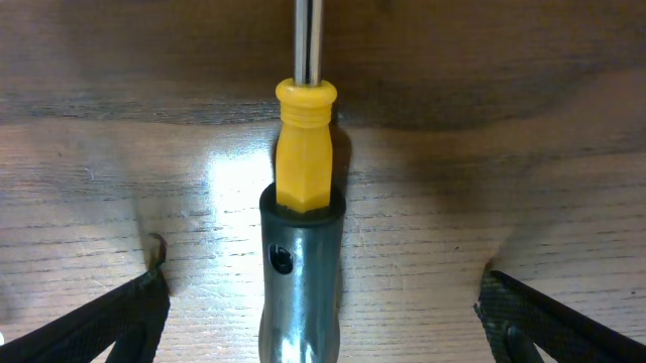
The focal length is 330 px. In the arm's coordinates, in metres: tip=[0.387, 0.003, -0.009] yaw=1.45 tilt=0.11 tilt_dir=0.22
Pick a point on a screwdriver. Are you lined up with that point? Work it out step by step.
Screwdriver: at (304, 253)
Where the gripper would land: (319, 300)
Offset right in the image: about -0.004 m
Offset up in the image: about 0.032 m
Image right, in the arm's axes = (cos(yaw), sin(yaw)) = (cos(1.45), sin(1.45)) = (0.121, 0.993)
Image up, in the arm's axes = (-sin(yaw), cos(yaw)) = (-0.993, 0.121)
Move = offset right * image right + offset up * image up = -0.004 * (0.121, 0.993) + 0.032 * (-0.993, 0.121) = (-0.032, 0.000) m
New position = tip + move = (0.387, 0.003) + (-0.032, 0.000) = (0.355, 0.003) m
Length of the move = sqrt((-0.032)^2 + 0.000^2) = 0.032 m
Lined up (within 0.02 m)? 0.032 >= 0.02, so no
